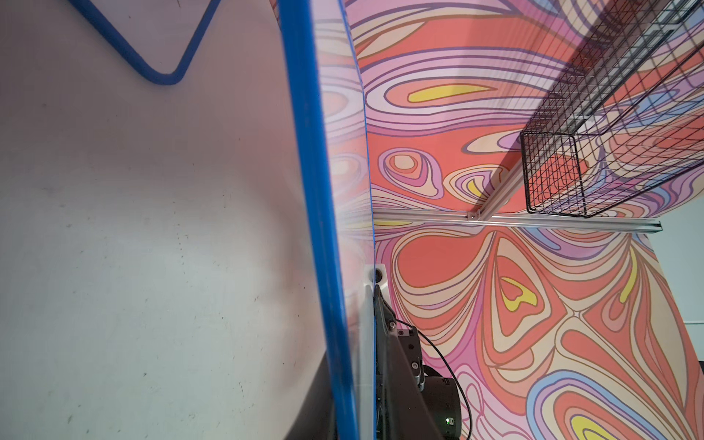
> Distance and direction, both horizontal and vertical, from the gripper's aim to the blue-rimmed board located at (348, 352)?
Left by 0.2 cm, up by 2.2 cm
